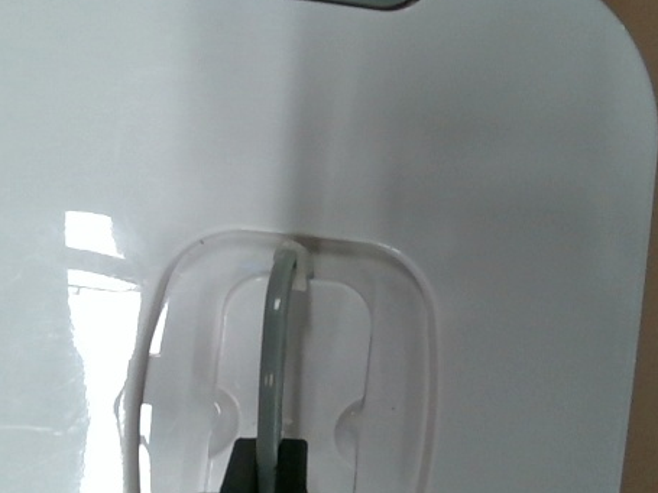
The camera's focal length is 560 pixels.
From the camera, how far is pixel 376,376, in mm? 221mm
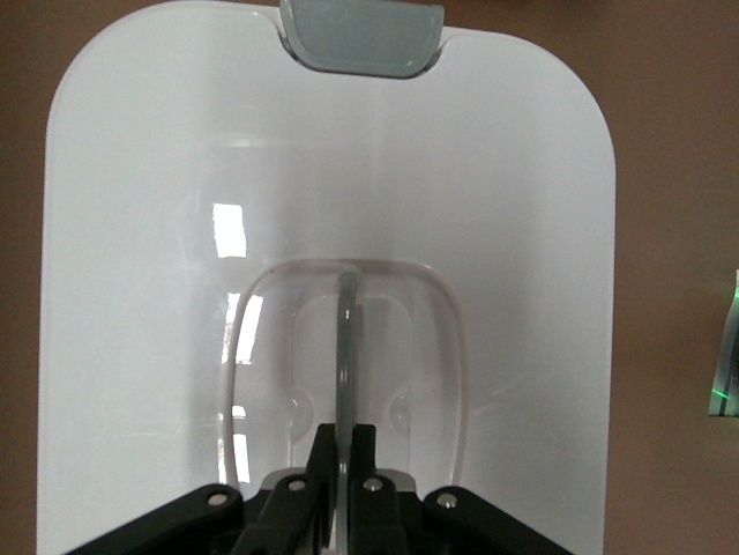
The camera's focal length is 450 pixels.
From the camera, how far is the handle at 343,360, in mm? 165mm
